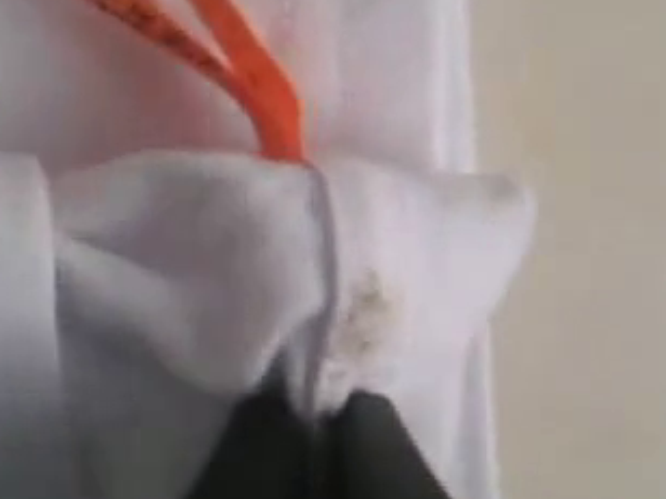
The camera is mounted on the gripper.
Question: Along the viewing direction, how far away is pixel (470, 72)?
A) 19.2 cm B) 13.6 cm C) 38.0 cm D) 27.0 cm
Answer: B

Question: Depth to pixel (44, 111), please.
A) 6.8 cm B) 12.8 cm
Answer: B

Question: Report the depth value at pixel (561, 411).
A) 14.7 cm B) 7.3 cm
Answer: A

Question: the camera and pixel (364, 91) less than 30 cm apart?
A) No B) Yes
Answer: B

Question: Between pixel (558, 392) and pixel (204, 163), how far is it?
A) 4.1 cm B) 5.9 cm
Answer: B

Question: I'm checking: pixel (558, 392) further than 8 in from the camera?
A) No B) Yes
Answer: A

